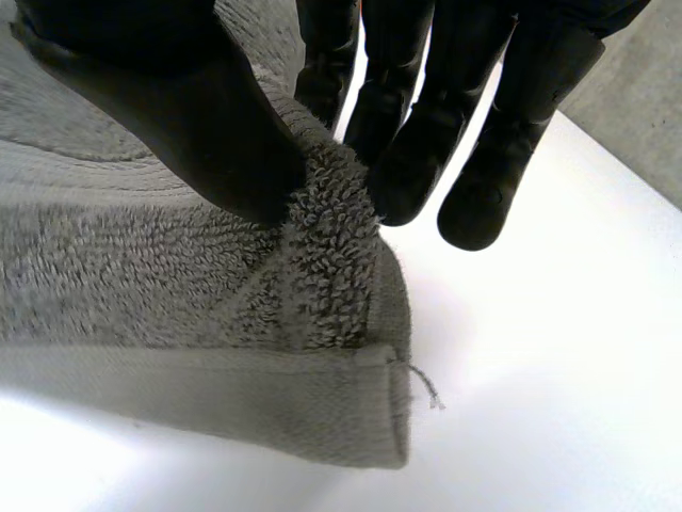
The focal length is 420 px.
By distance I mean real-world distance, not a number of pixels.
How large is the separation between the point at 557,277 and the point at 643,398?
0.331 feet

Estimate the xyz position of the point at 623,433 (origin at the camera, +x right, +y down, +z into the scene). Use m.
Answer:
(0.179, 0.113, 0.260)

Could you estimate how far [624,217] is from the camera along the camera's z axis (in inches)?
18.11

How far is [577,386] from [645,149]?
0.442 meters

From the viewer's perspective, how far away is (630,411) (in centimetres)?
27.3

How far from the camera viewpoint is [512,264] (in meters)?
0.329

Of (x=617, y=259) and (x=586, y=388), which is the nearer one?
(x=586, y=388)

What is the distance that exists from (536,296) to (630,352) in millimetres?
81

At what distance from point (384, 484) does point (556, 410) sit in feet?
0.427

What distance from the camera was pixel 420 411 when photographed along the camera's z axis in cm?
22.3

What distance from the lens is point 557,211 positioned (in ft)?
1.344

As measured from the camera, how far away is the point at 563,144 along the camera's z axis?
53.3cm

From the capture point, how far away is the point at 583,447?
0.797 ft

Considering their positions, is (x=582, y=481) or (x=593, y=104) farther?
(x=593, y=104)

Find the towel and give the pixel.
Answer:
[161,289]

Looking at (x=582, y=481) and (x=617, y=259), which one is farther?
(x=617, y=259)

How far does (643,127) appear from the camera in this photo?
21.68 inches

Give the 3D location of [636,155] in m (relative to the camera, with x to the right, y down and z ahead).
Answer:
(0.405, -0.132, 0.563)
